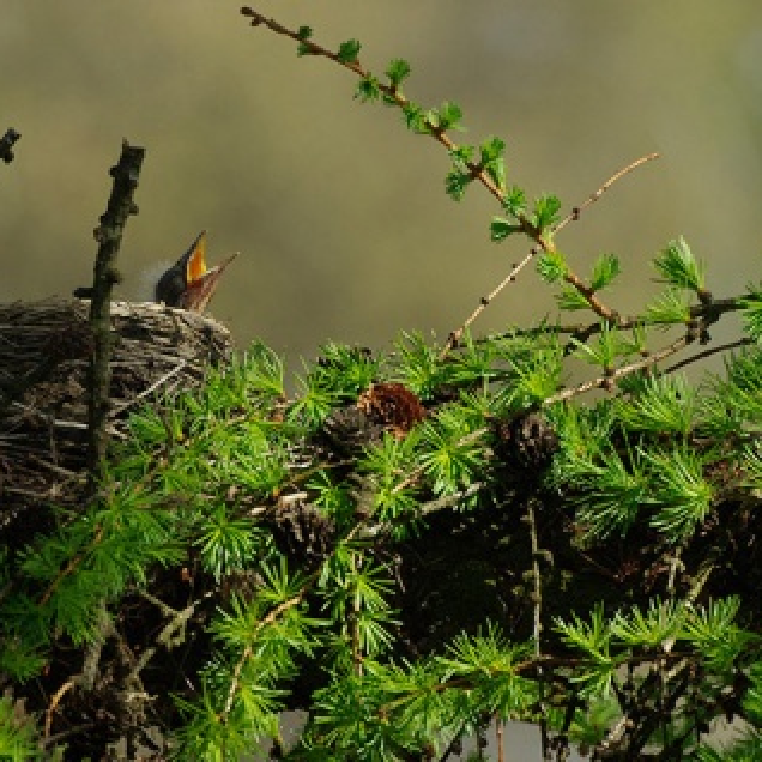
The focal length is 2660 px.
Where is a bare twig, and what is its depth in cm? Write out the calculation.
Position in the image: (106, 298)
Opposite edges: (92, 485), (125, 142)
Size in pixels = √((125 − 92)² + (485 − 142)²) = 345 px
Physical size ≈ 11.0 cm
Depth = focal length × physical size ÷ size in pixels = 2660 × 11.0 ÷ 345 = 84.8 cm
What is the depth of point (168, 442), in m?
0.963
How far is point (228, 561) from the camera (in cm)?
94.4
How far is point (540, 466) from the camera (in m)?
0.969
